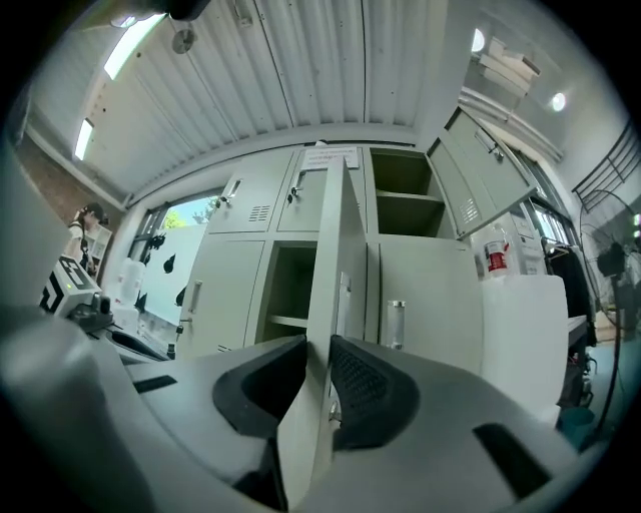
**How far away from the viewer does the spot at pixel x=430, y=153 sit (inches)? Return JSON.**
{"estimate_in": 18.7}

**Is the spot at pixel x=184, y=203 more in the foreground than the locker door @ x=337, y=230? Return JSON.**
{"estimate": false}

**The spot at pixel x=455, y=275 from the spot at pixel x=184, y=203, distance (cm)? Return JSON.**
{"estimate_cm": 317.5}

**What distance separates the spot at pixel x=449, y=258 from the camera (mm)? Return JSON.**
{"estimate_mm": 335}

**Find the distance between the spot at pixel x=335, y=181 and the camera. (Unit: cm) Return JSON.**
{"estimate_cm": 13.9}

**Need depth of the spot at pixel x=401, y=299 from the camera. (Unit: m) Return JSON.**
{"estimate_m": 0.324}

